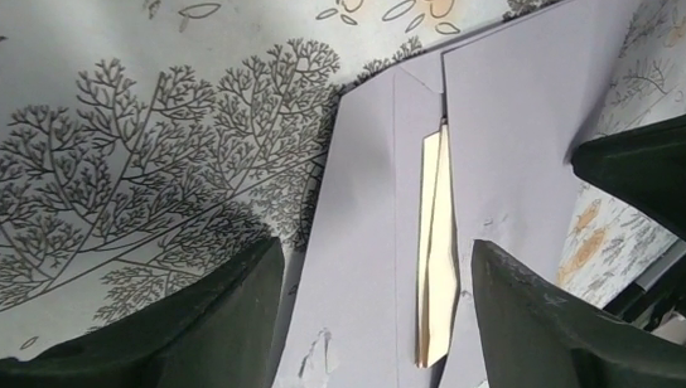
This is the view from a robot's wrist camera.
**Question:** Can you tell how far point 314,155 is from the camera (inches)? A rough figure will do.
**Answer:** 6 inches

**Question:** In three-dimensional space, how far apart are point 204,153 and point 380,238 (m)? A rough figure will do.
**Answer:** 0.08 metres

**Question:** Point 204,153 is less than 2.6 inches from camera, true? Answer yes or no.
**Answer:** no

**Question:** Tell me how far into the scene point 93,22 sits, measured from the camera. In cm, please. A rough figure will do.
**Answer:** 10 centimetres

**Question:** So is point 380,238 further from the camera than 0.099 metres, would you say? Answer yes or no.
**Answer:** yes

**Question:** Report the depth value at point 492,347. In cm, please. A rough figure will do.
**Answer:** 12 centimetres

